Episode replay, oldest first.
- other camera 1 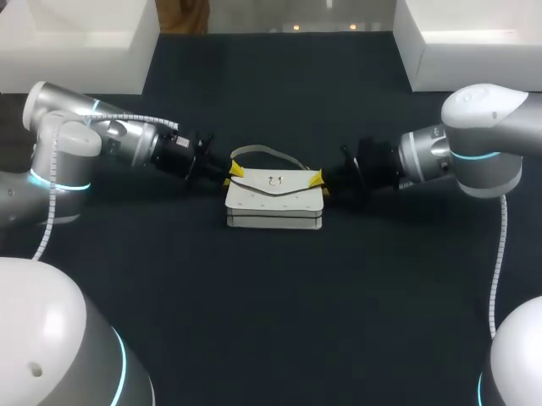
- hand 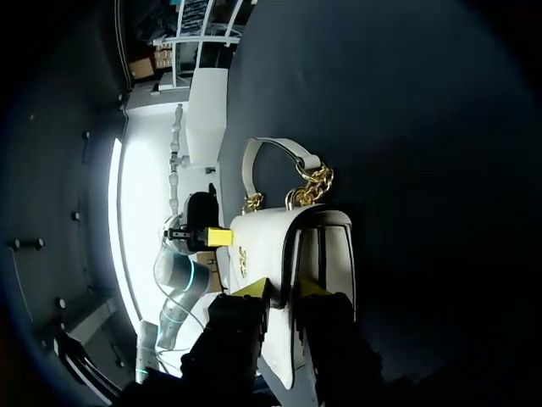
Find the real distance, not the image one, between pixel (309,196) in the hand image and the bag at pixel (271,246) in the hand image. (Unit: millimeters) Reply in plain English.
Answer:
Estimated: 43 mm.
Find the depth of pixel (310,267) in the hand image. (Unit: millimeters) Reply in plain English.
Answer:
Pixel (310,267) in the hand image sits about 104 mm away.
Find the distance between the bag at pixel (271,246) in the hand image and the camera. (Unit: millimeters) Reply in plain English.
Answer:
Depth: 111 mm.
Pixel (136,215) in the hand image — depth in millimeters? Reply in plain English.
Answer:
Roughly 2230 mm from the viewpoint.
